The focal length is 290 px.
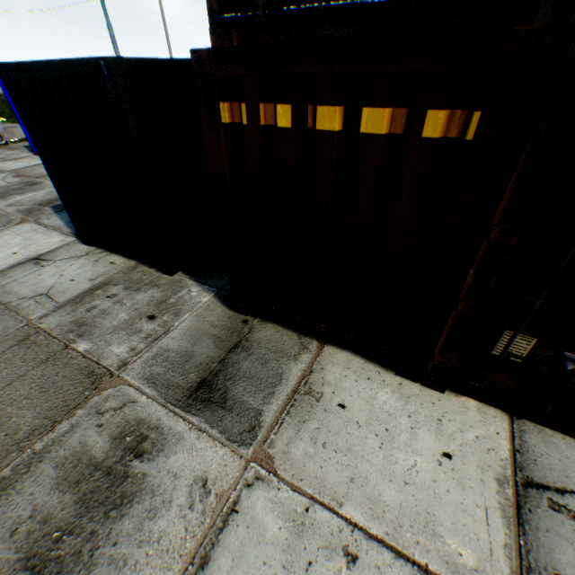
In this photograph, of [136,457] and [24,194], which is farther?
[24,194]

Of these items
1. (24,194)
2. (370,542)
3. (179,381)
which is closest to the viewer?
(370,542)

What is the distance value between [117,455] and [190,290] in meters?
2.53

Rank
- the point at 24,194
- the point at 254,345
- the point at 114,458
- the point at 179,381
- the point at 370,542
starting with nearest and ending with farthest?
the point at 370,542
the point at 114,458
the point at 179,381
the point at 254,345
the point at 24,194

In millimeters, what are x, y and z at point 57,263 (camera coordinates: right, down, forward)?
(-4368, -451, 5449)

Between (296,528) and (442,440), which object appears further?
(442,440)

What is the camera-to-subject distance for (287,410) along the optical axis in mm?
3025

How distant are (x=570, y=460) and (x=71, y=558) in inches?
166

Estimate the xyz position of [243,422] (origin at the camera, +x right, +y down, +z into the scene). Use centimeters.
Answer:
(-44, 138, 292)

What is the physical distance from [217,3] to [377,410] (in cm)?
401

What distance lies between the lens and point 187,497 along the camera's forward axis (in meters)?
2.42

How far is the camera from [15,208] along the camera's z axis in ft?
25.3

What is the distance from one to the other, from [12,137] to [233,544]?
2264cm

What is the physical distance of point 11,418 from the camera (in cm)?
300

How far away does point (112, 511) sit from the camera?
7.70 feet

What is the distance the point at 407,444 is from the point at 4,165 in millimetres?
16440

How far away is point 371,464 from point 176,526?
5.54 ft

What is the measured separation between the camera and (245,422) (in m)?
2.92

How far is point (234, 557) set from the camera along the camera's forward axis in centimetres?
211

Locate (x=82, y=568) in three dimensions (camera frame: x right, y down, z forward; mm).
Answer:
(-1485, 2031, 2080)

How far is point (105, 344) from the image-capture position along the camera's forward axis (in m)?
3.80

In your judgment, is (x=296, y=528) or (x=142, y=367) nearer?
(x=296, y=528)

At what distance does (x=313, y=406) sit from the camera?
120 inches
